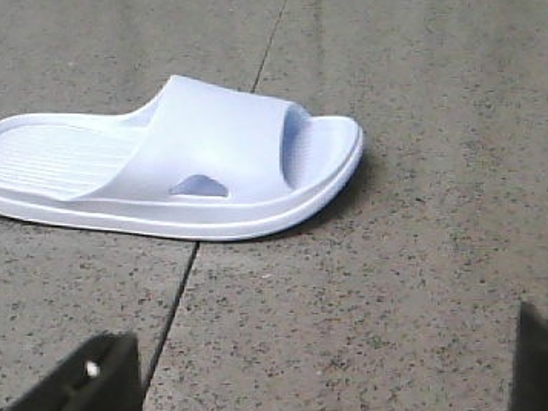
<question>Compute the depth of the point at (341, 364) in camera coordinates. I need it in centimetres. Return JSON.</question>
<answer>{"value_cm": 35.1}</answer>
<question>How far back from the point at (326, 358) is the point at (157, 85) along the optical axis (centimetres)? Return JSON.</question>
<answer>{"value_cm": 22.6}</answer>
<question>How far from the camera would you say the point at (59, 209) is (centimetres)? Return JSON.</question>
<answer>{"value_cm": 43.6}</answer>
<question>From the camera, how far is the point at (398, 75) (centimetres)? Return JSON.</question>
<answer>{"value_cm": 57.2}</answer>
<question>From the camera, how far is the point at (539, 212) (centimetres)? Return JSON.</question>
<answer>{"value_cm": 43.0}</answer>
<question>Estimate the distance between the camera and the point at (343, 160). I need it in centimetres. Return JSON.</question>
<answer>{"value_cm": 43.0}</answer>
